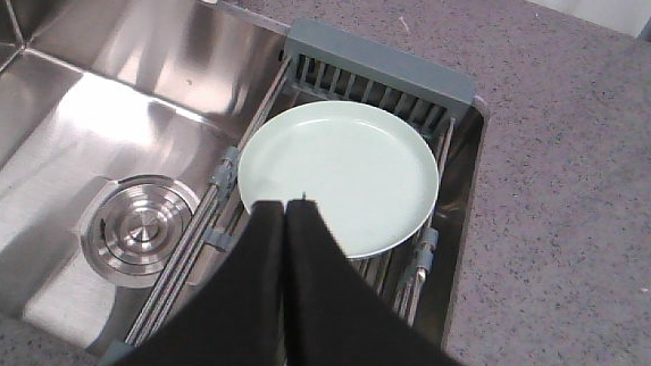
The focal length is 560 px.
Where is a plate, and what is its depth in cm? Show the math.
Location: (347, 155)
Opposite edges: (255, 132), (428, 213)
Size in pixels = √((428 − 255)² + (213 − 132)²) = 191 px
Physical size ≈ 17.5 cm
Depth = focal length × physical size / size in pixels = 560 × 17.5 / 191 = 51.3 cm
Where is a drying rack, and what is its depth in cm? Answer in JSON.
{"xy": [328, 64], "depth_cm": 57.0}
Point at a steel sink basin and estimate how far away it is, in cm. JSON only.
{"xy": [89, 94], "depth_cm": 73.8}
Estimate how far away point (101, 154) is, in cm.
69.0
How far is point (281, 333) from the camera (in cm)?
10.5
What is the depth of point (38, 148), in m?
0.682
